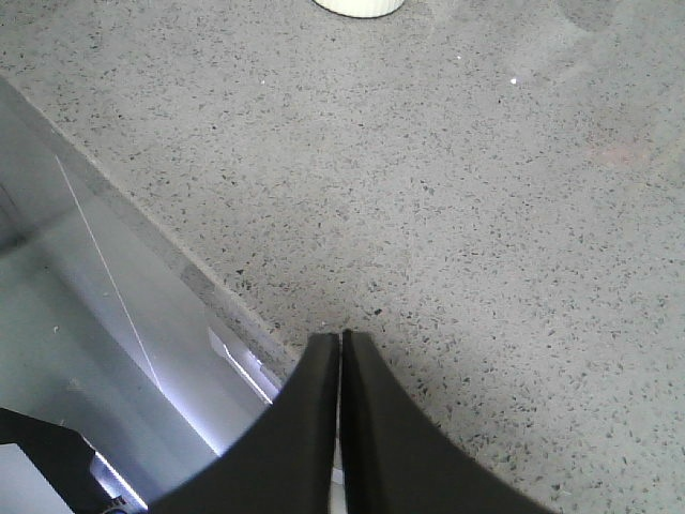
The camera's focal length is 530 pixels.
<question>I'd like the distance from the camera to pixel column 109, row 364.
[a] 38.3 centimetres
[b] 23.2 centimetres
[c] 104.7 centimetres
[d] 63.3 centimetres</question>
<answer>c</answer>
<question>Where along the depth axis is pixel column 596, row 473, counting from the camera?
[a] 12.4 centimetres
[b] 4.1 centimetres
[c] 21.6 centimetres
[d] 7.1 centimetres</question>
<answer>c</answer>
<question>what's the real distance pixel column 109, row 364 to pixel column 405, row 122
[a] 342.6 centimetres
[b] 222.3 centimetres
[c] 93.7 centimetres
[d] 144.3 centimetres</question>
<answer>c</answer>
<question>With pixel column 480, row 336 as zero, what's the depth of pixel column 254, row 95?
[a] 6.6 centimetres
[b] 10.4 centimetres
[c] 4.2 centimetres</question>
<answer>a</answer>
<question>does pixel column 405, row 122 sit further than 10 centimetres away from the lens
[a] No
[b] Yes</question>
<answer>b</answer>
